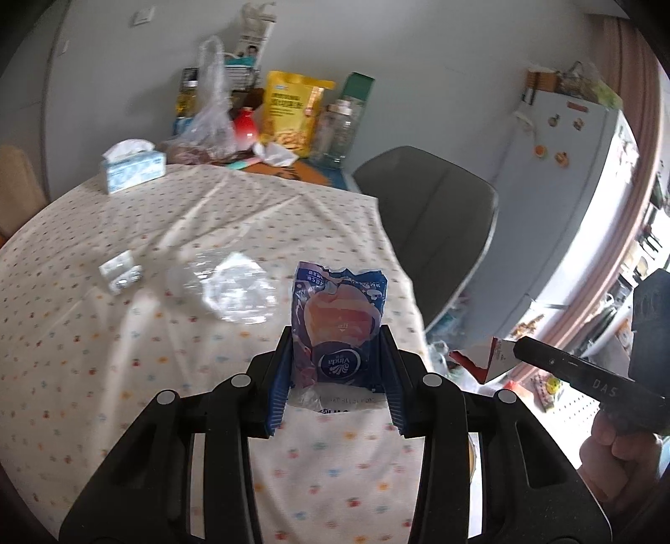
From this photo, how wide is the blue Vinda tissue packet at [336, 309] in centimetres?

3.7cm

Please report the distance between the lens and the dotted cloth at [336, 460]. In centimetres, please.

14.8cm

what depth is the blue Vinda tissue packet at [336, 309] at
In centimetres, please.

11.4cm

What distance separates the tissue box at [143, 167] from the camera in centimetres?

38.4cm

